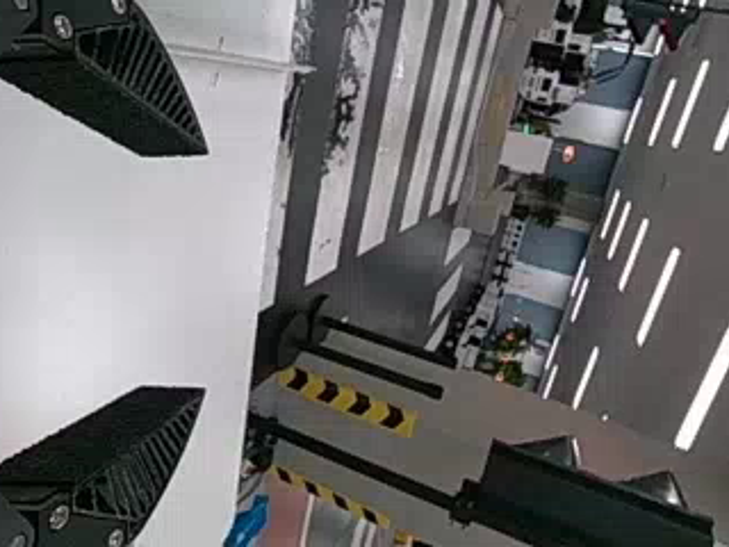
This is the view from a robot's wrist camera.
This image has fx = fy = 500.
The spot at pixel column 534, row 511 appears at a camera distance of 5.4 feet.
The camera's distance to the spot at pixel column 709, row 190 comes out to 17.1 feet.
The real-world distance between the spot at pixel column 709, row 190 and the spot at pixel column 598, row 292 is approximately 16.5 feet.
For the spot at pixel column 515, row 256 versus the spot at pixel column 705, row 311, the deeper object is the spot at pixel column 515, row 256.
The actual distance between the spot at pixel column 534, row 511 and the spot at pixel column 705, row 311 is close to 11.9 feet.
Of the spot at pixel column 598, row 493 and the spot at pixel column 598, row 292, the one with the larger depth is the spot at pixel column 598, row 292.
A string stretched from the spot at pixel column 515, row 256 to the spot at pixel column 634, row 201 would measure 19.3 feet.
